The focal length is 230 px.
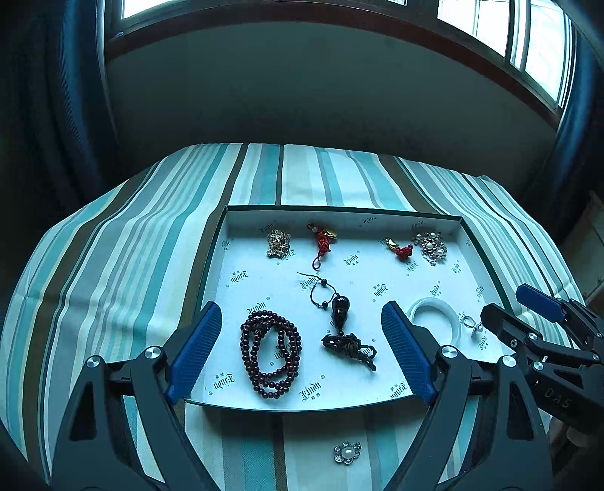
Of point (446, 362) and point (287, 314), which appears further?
point (287, 314)

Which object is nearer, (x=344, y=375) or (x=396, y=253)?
(x=344, y=375)

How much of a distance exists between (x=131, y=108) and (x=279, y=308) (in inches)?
33.13

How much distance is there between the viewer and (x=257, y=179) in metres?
0.383

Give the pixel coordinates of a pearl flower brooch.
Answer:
(347, 452)

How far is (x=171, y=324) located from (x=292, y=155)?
1.256 feet

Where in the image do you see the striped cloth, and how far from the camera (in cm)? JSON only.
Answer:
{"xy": [113, 264], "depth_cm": 22.8}

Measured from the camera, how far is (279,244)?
10.16 inches

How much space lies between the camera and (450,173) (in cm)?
50.6

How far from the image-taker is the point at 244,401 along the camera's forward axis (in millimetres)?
153

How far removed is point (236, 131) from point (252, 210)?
1.762ft

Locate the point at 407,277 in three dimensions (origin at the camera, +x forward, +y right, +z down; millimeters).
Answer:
(250, 123, 38)

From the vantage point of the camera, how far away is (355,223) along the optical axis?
28.5 centimetres

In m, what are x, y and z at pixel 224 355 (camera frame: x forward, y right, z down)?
(0.179, -0.068, 0.097)

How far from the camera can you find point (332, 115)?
2.106 ft

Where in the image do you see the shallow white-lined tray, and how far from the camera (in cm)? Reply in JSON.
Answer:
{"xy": [400, 218], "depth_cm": 28.3}

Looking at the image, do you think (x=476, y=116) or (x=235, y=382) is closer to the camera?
(x=235, y=382)

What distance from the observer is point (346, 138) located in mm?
701

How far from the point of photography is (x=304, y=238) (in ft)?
0.919

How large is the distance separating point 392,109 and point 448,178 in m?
0.312
